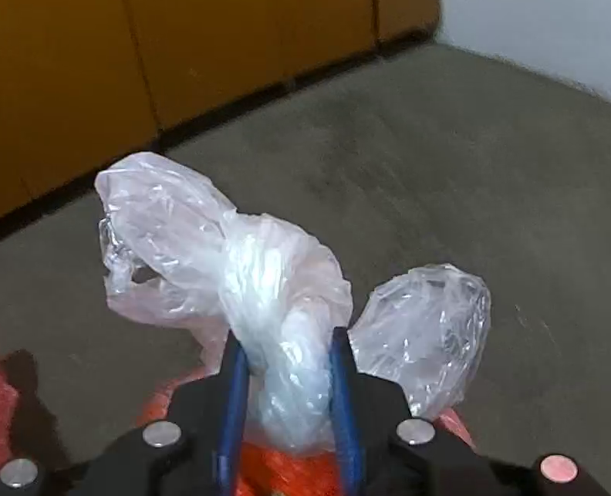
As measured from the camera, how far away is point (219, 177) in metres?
1.127

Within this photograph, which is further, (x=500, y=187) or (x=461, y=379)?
(x=500, y=187)

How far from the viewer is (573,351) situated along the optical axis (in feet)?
2.178

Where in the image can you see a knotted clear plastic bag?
(245, 281)

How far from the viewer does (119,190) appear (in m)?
0.126

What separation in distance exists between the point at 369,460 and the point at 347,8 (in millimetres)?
1501

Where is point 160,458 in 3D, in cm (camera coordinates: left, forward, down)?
(2.3, 7.0, 3.5)

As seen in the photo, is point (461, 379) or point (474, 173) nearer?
point (461, 379)

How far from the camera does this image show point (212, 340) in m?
0.128

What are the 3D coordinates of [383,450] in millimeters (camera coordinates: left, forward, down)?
(-13, 75, 34)

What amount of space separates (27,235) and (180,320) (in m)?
1.138

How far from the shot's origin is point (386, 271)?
0.847 metres

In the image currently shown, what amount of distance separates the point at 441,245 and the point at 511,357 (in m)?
0.275

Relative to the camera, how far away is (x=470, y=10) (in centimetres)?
151.6

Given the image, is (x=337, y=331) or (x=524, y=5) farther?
(x=524, y=5)

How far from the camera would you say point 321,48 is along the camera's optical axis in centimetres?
137.4

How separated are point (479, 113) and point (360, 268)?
0.698 metres

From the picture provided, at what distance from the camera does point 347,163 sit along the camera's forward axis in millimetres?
1113
